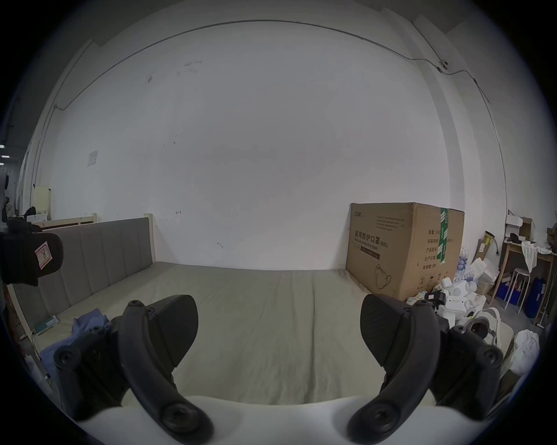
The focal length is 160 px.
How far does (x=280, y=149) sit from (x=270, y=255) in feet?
2.40

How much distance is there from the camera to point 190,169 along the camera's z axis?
40.84 inches

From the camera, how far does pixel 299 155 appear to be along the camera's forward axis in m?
1.06

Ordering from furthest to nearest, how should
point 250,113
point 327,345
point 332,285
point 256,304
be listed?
point 250,113, point 332,285, point 256,304, point 327,345

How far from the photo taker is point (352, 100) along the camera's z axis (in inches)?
39.81

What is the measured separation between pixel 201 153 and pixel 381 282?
1376 millimetres

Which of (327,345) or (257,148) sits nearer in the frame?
(327,345)

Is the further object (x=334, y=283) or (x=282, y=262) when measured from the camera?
(x=282, y=262)

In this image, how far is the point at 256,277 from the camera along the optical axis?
97.4 cm

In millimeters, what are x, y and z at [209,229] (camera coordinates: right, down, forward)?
(-476, 45, 1083)

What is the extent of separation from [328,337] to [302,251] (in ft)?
2.28

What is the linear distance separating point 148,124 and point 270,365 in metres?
1.79

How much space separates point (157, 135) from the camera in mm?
990

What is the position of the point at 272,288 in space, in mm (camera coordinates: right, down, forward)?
(-32, 351, 841)

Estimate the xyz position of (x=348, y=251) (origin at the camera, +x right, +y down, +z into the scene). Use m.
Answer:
(0.516, 0.207, 1.129)

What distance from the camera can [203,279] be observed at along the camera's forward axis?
881 mm

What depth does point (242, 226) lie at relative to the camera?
1.09 m

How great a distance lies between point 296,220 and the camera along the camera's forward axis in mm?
1103

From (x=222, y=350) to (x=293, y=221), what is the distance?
86.5cm

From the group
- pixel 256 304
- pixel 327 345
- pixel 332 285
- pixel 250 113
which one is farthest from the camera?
pixel 250 113

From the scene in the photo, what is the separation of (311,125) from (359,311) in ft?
3.87

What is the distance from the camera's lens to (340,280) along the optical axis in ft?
3.13

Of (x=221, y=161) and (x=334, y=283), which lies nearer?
(x=334, y=283)
